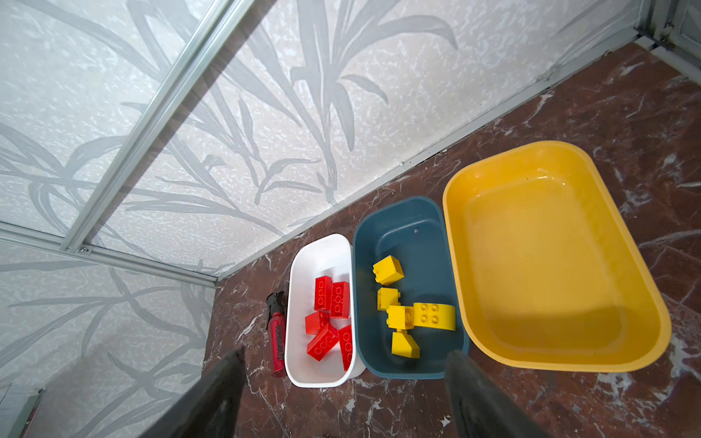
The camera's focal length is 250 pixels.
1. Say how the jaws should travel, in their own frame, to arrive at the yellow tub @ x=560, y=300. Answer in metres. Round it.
0.27 m right, 0.13 m down, 0.16 m forward.
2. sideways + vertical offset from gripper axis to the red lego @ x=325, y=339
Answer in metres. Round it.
0.03 m left, 0.31 m down.
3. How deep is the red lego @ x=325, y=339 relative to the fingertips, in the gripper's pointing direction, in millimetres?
Around 257 mm.
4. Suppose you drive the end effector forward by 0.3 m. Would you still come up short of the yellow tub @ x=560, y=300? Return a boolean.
False
